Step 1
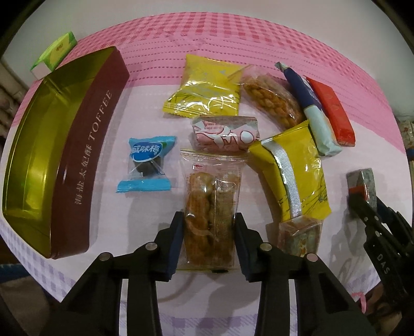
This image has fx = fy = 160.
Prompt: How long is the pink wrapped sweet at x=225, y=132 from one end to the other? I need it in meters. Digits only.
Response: 0.047

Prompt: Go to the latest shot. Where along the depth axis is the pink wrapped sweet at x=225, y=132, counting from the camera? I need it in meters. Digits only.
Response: 0.109

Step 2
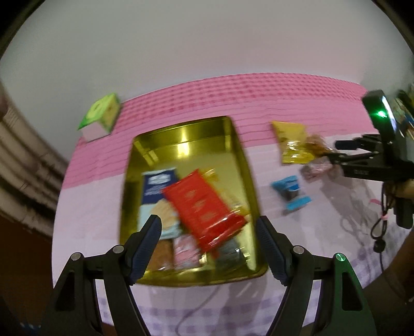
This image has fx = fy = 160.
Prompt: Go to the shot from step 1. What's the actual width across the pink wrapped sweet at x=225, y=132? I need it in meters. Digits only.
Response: 0.027

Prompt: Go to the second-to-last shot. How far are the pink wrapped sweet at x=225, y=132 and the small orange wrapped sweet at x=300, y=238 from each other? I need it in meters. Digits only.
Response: 0.094

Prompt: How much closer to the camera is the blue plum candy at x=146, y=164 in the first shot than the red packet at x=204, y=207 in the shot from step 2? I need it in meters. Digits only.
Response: 0.067

